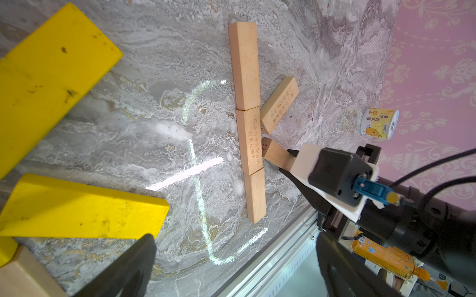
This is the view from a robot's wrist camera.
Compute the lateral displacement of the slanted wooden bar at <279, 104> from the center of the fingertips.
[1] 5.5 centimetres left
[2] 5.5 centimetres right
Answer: 2
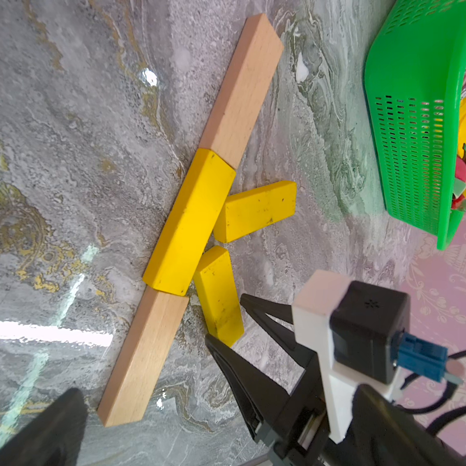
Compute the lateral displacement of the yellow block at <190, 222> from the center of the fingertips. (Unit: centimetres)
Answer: 1.9 centimetres left
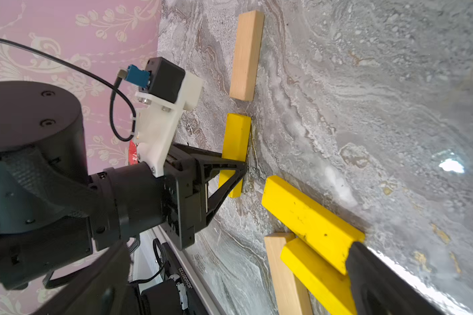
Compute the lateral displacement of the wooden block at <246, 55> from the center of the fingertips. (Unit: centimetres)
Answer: 1.1 centimetres right
